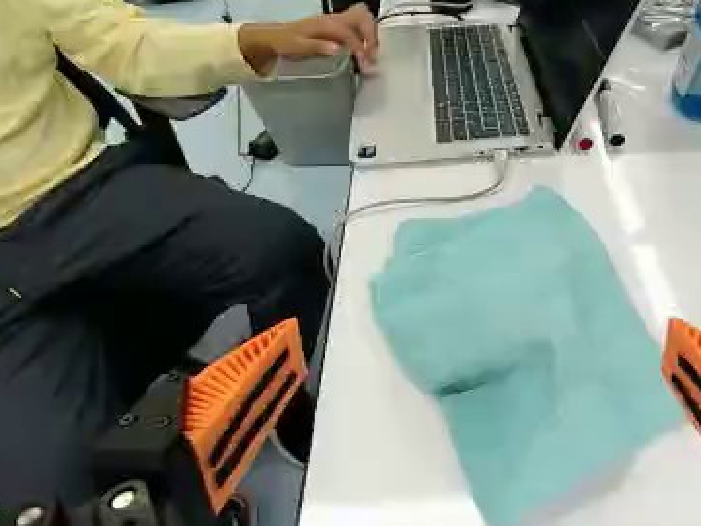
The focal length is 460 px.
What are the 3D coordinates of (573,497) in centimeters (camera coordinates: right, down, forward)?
(13.4, 14.4, 27.0)

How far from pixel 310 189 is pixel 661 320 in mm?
1440

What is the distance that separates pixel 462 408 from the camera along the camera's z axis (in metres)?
0.307

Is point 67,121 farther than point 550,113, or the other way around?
point 67,121

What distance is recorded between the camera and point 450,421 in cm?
30.7

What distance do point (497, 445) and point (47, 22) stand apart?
746mm

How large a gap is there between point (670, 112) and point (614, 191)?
0.545ft

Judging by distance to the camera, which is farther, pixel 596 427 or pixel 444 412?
pixel 444 412

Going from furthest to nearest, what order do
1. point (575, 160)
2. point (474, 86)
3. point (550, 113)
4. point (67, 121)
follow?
point (67, 121) > point (474, 86) > point (550, 113) > point (575, 160)

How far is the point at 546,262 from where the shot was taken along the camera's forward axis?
1.161 feet

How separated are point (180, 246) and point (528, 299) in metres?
0.528

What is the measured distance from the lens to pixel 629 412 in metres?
0.283

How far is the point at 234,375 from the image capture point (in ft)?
0.524

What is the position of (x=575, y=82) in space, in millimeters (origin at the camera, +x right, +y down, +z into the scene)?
(228, -187, 432)

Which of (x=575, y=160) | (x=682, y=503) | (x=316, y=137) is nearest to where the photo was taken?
(x=682, y=503)

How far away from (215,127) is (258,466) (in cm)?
137.7

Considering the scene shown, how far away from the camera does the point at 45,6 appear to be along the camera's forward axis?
67.5 cm

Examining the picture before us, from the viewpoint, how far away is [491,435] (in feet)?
0.948

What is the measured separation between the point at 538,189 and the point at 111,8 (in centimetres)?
65.6

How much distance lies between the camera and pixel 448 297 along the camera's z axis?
35.7 cm

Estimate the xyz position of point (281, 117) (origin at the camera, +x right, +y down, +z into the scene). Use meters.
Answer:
(-0.216, -0.478, 1.613)

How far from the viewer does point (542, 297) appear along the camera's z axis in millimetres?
331

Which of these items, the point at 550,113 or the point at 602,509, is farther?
the point at 550,113
